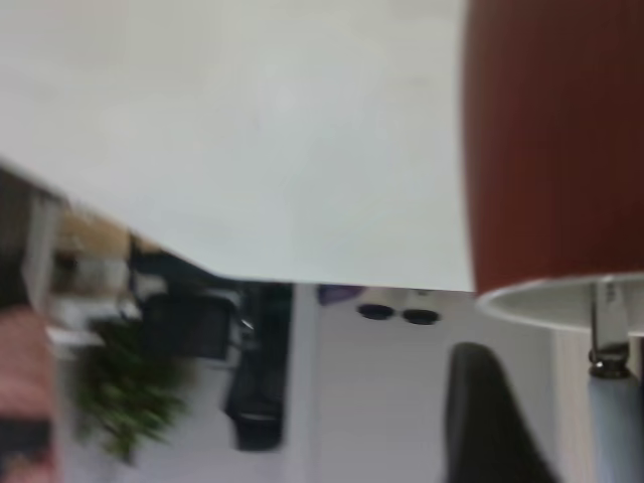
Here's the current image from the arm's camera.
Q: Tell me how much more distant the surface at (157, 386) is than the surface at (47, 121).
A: 5.79 meters
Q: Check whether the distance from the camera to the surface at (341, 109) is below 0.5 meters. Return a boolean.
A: true
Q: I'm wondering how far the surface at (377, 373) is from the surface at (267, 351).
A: 3.03 meters
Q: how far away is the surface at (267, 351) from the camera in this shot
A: 4.64 meters
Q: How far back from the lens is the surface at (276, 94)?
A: 0.25 meters
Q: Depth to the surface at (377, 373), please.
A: 1.70 meters
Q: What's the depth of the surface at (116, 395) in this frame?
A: 6.12 meters
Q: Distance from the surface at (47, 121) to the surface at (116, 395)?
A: 6.32 meters
